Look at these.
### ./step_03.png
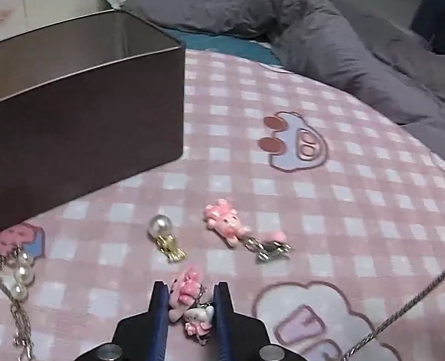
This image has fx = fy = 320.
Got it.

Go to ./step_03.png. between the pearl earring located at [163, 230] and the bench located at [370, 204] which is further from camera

The bench, it's more distant.

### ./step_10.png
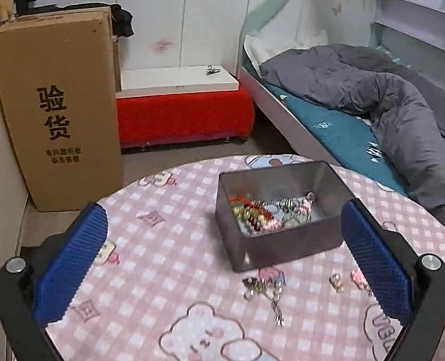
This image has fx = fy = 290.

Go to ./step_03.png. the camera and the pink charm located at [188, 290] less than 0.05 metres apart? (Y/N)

N

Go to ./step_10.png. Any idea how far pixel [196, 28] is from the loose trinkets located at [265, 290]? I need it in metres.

Straight line: 1.602 metres.

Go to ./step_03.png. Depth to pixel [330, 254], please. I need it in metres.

It's 0.147 metres away.

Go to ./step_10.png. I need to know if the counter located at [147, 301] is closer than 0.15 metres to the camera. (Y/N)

N

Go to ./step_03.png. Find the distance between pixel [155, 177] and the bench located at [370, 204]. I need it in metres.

0.125 metres

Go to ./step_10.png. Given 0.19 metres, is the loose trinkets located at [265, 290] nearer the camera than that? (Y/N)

N

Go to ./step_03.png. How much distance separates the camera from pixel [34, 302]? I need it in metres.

0.111 metres.

